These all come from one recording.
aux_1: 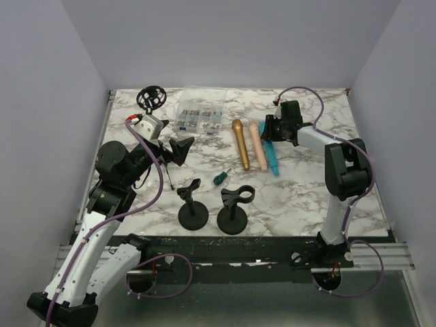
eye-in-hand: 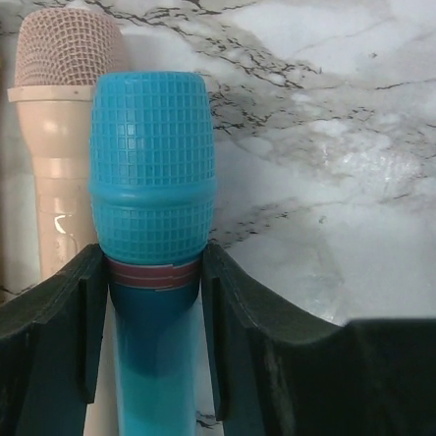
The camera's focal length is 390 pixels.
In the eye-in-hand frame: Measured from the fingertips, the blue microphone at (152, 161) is 0.045 m away.
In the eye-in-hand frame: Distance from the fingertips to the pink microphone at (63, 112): 0.063 m.
